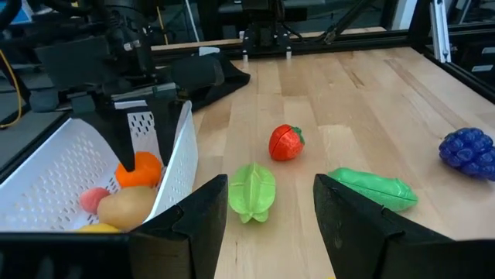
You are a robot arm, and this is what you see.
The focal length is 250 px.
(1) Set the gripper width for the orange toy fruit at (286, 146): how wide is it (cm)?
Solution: 4 cm
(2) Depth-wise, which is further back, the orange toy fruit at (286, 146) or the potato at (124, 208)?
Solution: The orange toy fruit
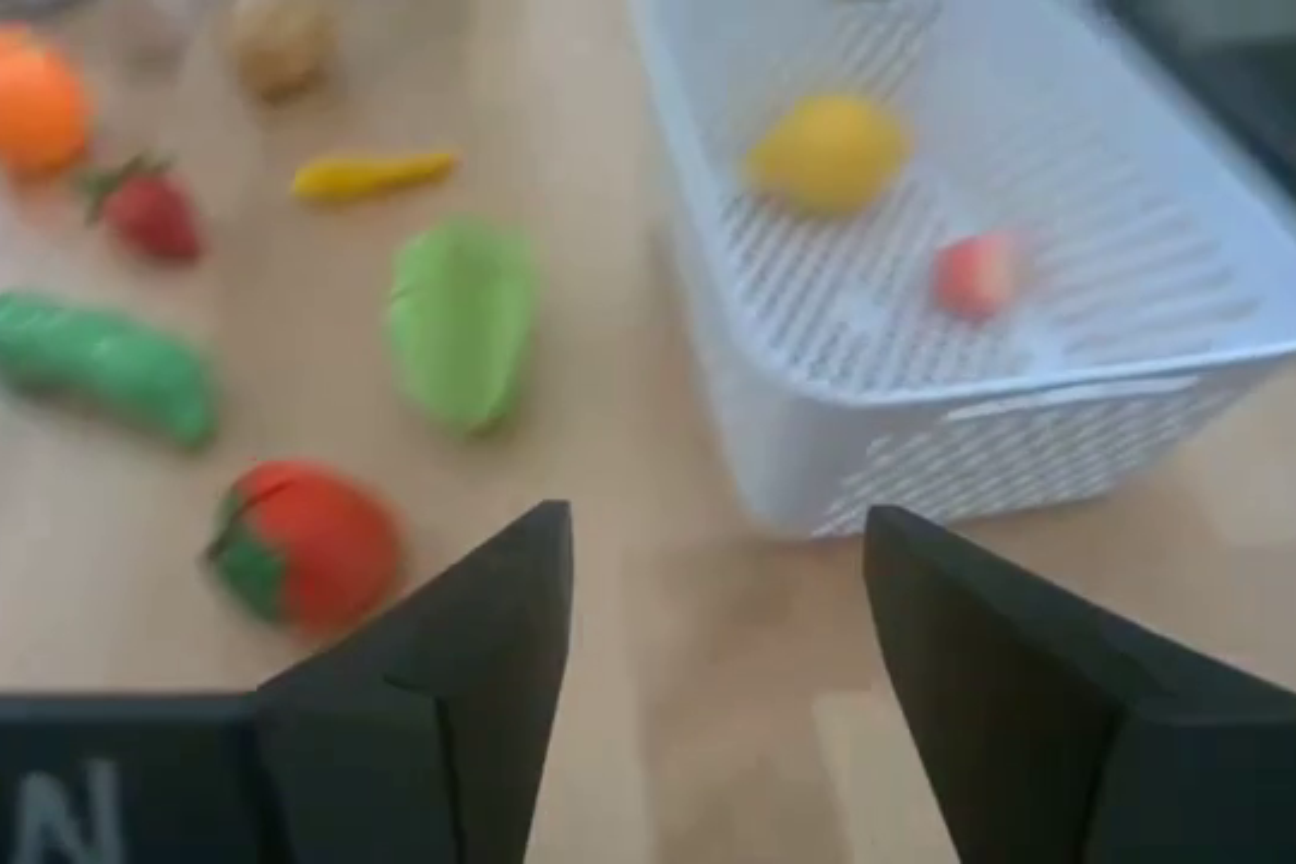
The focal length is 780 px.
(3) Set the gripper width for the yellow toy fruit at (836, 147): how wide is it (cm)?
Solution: 5 cm
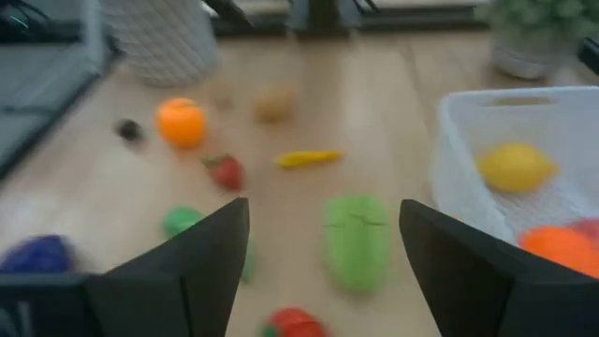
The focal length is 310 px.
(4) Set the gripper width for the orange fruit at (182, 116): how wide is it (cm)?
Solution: 5 cm
